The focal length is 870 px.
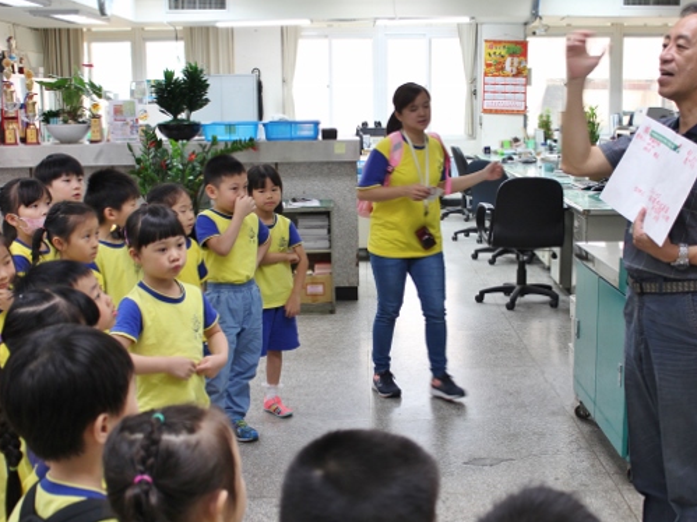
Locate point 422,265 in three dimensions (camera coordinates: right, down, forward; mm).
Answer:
(340, 22, 3969)

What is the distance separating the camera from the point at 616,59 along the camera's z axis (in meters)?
13.1

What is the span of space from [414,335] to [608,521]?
2.67 meters

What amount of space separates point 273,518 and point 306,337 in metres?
2.50

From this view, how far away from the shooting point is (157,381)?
248 cm

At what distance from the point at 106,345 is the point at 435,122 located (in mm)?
12392

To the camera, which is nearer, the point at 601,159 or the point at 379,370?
the point at 601,159

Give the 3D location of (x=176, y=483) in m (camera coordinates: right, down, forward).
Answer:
(-0.24, 0.31, 1.22)

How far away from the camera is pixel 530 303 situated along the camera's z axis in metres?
6.30

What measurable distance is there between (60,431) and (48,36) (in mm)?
12623

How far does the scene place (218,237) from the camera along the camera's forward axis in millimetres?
3420

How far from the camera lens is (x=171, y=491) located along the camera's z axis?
3.99 ft

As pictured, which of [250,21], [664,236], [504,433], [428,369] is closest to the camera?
[664,236]

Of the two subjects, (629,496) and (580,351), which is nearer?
(629,496)

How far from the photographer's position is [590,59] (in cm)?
219

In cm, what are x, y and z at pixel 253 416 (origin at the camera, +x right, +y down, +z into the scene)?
(-44, 72, 400)

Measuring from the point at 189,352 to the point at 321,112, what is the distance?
11.2 m

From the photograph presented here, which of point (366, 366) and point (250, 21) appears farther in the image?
point (250, 21)

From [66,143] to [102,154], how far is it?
10.7 inches

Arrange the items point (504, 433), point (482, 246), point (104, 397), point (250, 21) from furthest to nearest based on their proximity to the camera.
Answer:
point (250, 21) → point (482, 246) → point (504, 433) → point (104, 397)

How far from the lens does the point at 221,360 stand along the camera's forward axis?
8.32 ft

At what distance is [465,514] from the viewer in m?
2.99

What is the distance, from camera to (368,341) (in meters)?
5.34
